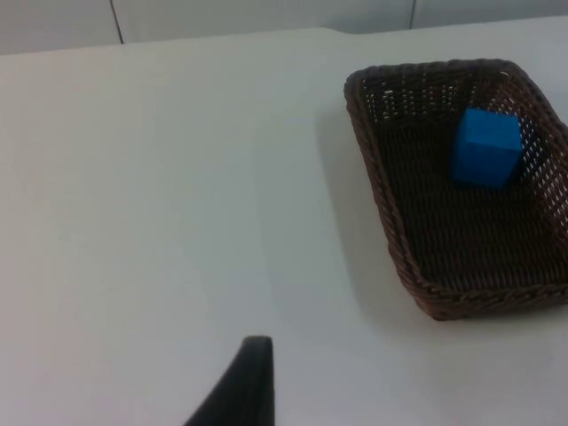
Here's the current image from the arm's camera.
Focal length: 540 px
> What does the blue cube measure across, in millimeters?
59 mm
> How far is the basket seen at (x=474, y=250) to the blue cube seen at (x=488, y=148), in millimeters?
93 mm
